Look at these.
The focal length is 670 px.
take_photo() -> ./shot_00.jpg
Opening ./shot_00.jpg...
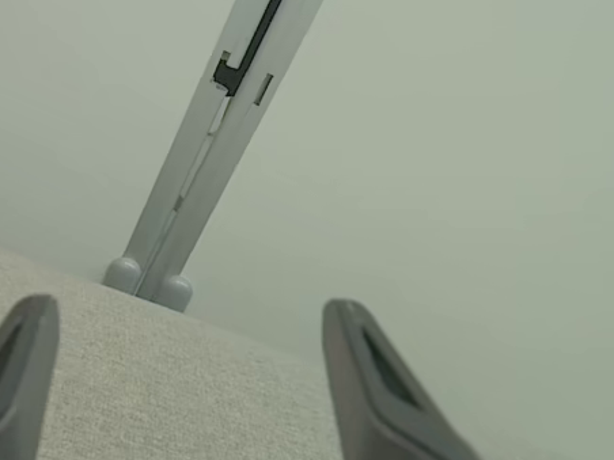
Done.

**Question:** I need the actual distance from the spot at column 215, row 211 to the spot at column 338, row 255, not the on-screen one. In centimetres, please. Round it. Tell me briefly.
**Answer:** Looks like 17 centimeters.

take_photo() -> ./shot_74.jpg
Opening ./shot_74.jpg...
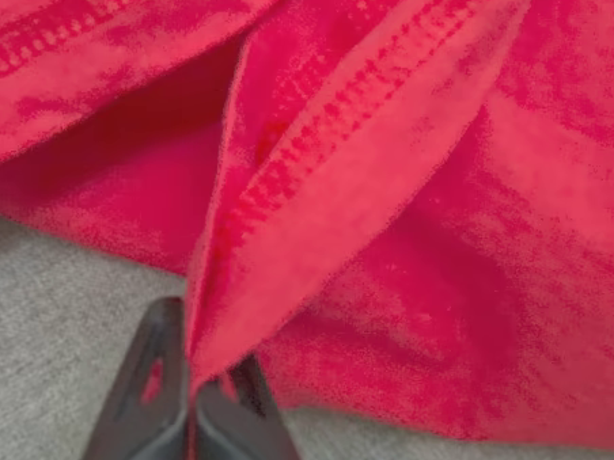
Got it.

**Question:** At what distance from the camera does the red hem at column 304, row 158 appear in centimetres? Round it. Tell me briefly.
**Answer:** Maybe 10 centimeters.

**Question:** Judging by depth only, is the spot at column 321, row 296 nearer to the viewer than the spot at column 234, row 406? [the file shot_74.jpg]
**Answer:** no

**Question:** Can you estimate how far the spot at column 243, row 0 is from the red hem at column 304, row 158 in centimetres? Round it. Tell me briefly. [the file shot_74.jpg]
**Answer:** Around 3 centimeters, point to point.

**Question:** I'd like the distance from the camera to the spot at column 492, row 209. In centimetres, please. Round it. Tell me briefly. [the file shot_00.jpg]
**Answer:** It's roughly 86 centimeters from the lens.

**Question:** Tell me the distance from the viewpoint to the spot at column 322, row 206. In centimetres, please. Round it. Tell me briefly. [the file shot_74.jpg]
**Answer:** About 10 centimeters.

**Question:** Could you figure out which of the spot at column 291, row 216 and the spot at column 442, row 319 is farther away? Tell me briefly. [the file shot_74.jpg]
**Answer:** My answer is the spot at column 442, row 319.

